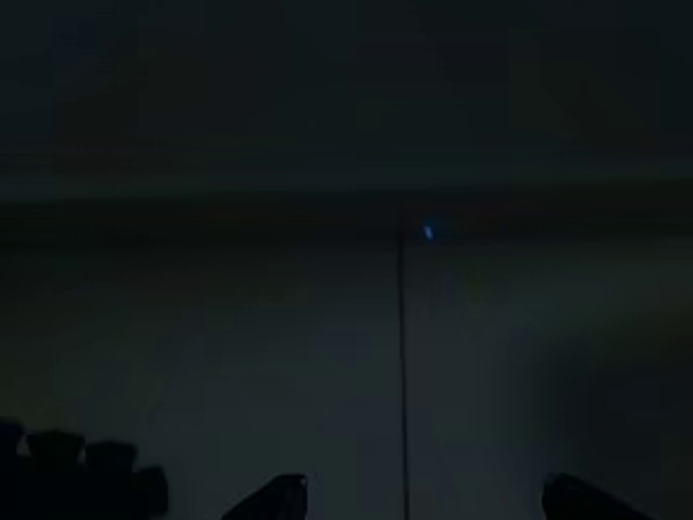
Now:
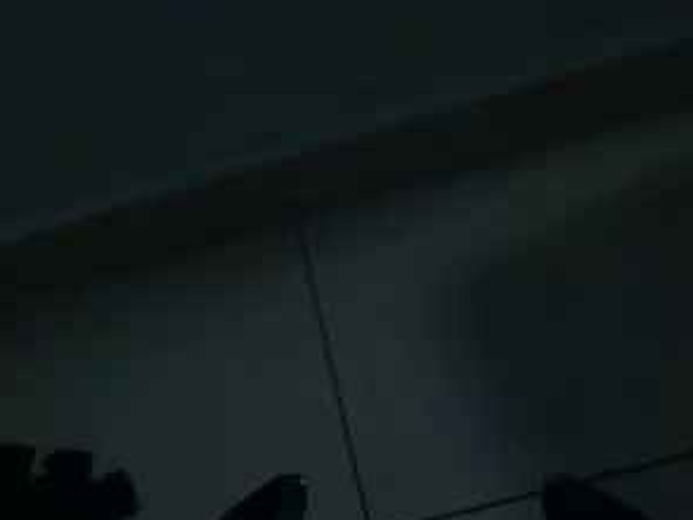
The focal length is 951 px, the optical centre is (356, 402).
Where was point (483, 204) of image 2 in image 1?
[597, 276]
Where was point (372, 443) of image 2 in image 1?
[429, 501]
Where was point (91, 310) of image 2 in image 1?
[155, 277]
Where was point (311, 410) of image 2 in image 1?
[372, 449]
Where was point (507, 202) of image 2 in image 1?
[621, 280]
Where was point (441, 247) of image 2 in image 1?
[543, 310]
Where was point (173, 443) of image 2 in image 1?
[218, 446]
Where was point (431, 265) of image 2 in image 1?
[529, 328]
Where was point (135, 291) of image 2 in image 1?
[209, 270]
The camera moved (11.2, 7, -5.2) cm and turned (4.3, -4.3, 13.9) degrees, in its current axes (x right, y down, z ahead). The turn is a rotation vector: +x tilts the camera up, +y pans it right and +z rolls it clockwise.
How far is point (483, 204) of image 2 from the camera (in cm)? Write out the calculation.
Same point in image 1: (597, 276)
Lens distortion: small
Without the rotation = (597, 276) rotated by (-4.3, 4.3, -13.9) degrees = (642, 282)
Shift in x = 642 − 483 = 159 px
Pixels from centre = 642 − 356 = 286 px
Depth = (focal length × move right − pixels from centre × move ahead) / shift = (951 × 11.2 − 286 × (-5.2)) / 159 = (10651.2 − (-1487.2)) / 159 = 12138.4 / 159 = 76.3 cm
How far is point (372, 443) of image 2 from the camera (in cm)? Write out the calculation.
Same point in image 1: (429, 501)
Lens distortion: small
Without the rotation = (429, 501) rotated by (-4.3, 4.3, -13.9) degrees = (533, 545)
Shift in x = 533 − 372 = 161 px
Pixels from centre = 533 − 356 = 177 px
Depth = (focal length × move right − pixels from centre × move ahead) / shift = (951 × 11.2 − 177 × (-5.2)) / 161 = (10651.2 − (-920.4)) / 161 = 11571.6 / 161 = 71.9 cm
